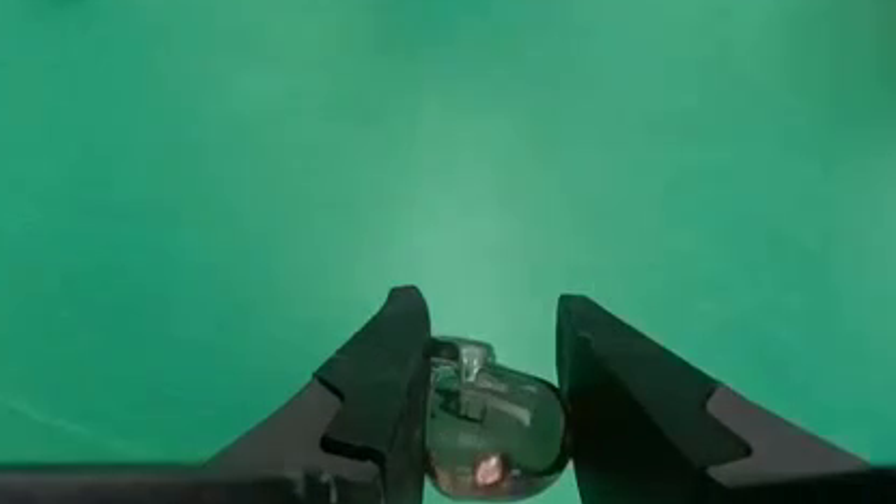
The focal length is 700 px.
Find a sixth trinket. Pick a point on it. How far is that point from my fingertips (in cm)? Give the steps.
Where the fingertips would meet: pixel (494, 324), depth: about 10.9 cm
Sixth trinket: pixel (485, 425), depth: about 9.6 cm
Ahead = object depth - fingertip depth = 9.6 - 10.9 = -1.3 cm
Right of the fingertips: about -0.3 cm
Down from the fingertips: about 1.2 cm
Straight-line distance = sqrt(ahead^2 + right^2 + down^2) = sqrt((-1.3)^2 + (-0.3)^2 + 1.2^2) = 1.8 cm
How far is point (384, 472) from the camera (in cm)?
6.3
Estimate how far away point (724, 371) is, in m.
0.24
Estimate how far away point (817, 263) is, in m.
0.26
